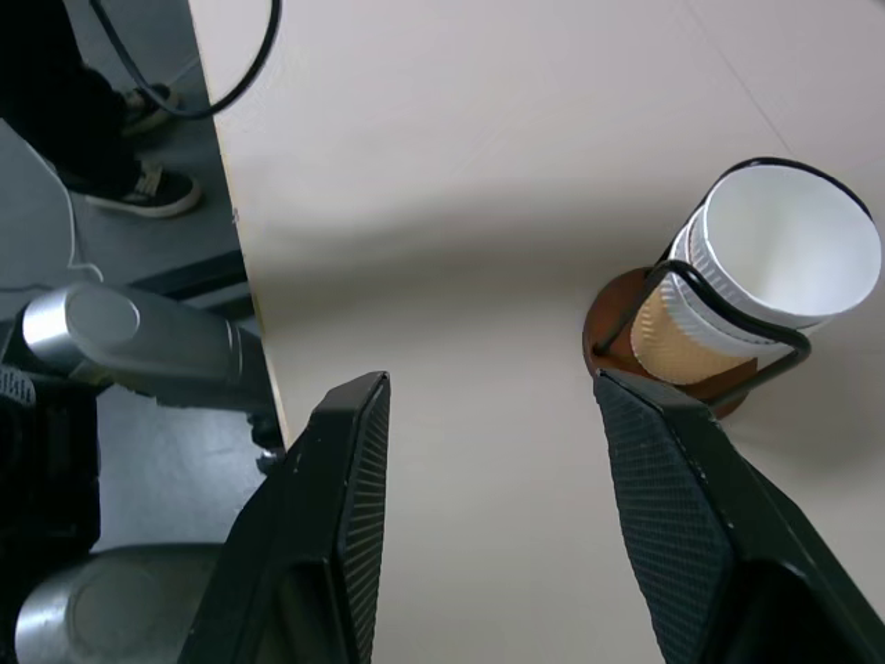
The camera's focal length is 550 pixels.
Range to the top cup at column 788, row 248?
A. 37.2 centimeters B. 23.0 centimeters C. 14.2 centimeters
B. 23.0 centimeters
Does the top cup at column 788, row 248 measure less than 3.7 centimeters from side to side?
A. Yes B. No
B. No
